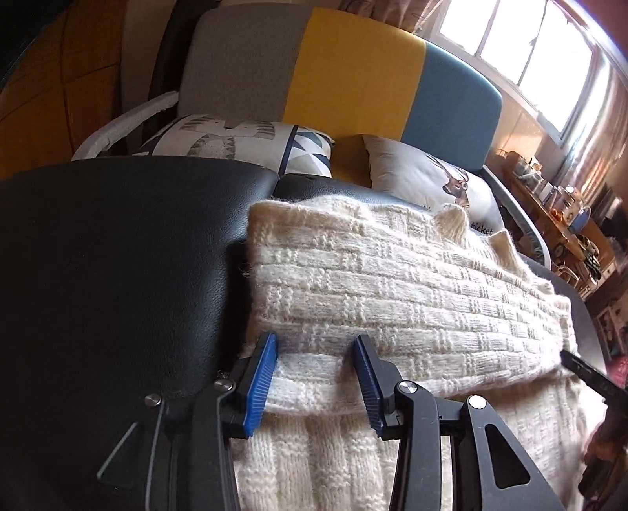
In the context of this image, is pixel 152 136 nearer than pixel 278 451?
No

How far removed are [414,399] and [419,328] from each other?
7.2 cm

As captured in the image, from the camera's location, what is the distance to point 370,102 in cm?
58.7

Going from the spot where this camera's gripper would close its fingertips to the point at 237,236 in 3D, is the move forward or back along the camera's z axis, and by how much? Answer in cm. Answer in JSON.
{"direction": "forward", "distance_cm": 6.3}

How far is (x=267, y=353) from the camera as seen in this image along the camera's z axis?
0.331ft

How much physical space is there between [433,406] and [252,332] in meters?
0.094

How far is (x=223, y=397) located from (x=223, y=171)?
0.250 meters

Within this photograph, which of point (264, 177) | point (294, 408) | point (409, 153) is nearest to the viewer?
point (294, 408)

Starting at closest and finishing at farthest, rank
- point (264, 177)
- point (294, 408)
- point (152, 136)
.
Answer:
point (294, 408)
point (264, 177)
point (152, 136)

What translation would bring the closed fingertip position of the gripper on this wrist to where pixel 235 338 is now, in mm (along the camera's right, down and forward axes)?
(-49, 4, 14)

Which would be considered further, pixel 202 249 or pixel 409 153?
pixel 409 153

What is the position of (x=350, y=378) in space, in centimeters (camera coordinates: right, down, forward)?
(1.8, 5.0, 11.2)

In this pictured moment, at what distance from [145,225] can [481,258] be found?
1.109 feet

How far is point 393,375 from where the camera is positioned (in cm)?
8.5

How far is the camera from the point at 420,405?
0.065 m

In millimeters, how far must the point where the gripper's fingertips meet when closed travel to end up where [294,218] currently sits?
80

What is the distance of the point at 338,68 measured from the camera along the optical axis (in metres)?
0.518

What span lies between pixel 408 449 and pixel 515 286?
0.271m

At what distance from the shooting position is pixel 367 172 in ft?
2.169

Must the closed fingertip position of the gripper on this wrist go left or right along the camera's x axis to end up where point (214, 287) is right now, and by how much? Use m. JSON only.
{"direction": "left", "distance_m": 0.069}

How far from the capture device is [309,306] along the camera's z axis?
0.415 feet

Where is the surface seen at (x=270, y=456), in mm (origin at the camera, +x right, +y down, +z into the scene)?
(-20, 82, 87)

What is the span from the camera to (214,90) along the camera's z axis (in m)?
0.550

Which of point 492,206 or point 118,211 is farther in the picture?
point 492,206

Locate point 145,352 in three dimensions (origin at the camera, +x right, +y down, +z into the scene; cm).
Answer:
(-10.4, 4.7, 11.9)

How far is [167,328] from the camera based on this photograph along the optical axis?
133 mm

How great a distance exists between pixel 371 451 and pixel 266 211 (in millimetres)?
157
